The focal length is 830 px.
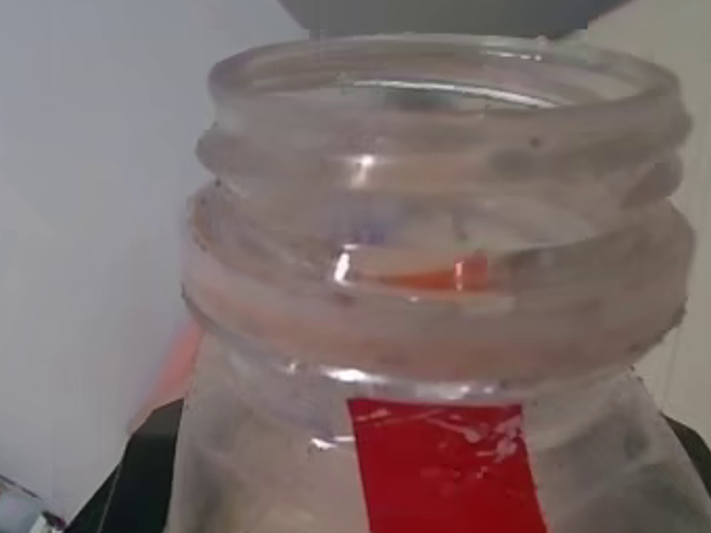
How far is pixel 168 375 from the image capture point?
1.851ft

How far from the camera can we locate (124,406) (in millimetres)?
604

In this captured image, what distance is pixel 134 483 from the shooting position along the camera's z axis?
0.067 metres

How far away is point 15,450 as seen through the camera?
54.2cm
